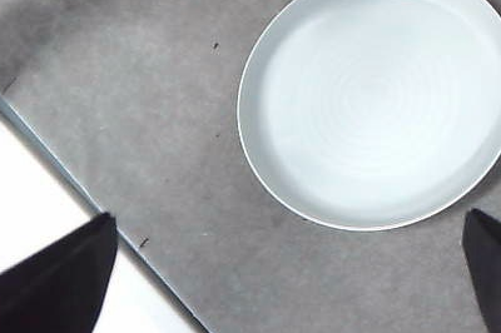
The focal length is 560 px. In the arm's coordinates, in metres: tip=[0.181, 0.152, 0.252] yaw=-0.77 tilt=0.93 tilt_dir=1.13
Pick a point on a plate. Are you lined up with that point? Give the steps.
Plate: pixel (381, 95)
Where the gripper would land, going straight down: (455, 332)
Gap right in the image ≈ -0.026 m
Gap up in the image ≈ 0.145 m
Image right, in the arm's axes = (cos(yaw), sin(yaw)) = (cos(-0.77), sin(-0.77)) = (0.718, -0.696)
Image up, in the arm's axes = (-sin(yaw), cos(yaw)) = (0.696, 0.718)
Move = gap right · image right + gap up · image up = -0.026 · (0.718, -0.696) + 0.145 · (0.696, 0.718) = (0.082, 0.122) m
Target = tip + move = (0.181, 0.152) + (0.082, 0.122) = (0.263, 0.274) m
Distance to move = √(0.082² + 0.122²) = 0.147 m
Lined up (within 0.02 m)? 0.147 ≥ 0.02, so no
